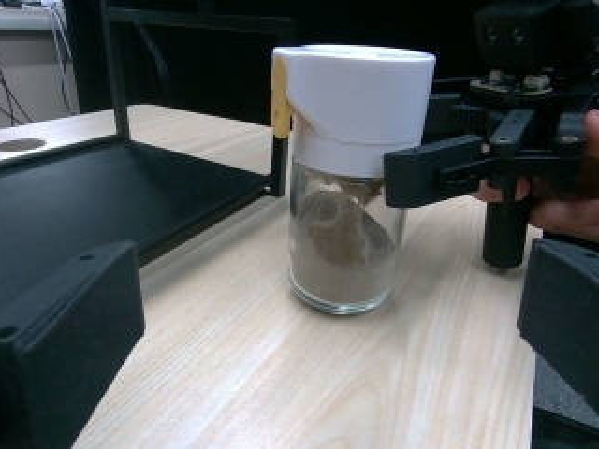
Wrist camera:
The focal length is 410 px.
Query: How far would I have to move to get from pixel (551, 320) to pixel (530, 414) in a straight line?
1. 11.1 cm
2. 16.7 cm
3. 25.0 cm
Result: 1.
Query: Depth to pixel (530, 414), please.
1. 7.9 cm
2. 36.5 cm
3. 17.0 cm
Result: 3.
Query: Which of pixel (311, 139) and pixel (551, 320) is the camera farther from?
1. pixel (311, 139)
2. pixel (551, 320)
Result: 1.
Query: Estimate the real-world distance between pixel (483, 28) and pixel (68, 111).
1. 183.2 cm
2. 90.3 cm
3. 44.5 cm
Result: 1.
Query: In this picture, how far from the camera is pixel (483, 28)?
1. 23.8 cm
2. 49.7 cm
Result: 1.
Query: From the camera, how far is pixel (102, 275)?
1. 11.2 cm
2. 7.9 cm
Result: 2.
